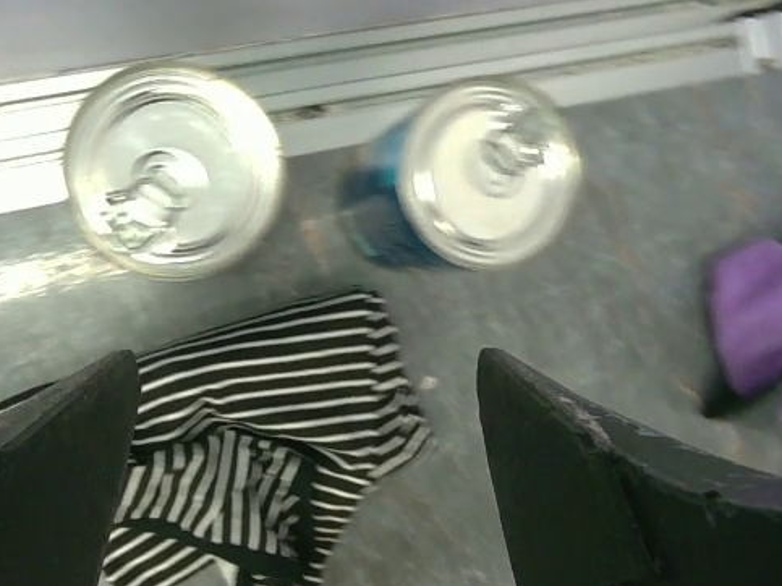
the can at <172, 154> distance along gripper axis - 114 mm
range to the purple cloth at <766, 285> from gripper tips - 375 mm
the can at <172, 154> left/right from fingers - Left: 51 mm
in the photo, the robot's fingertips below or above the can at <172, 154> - Below
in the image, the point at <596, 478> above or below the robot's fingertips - Below
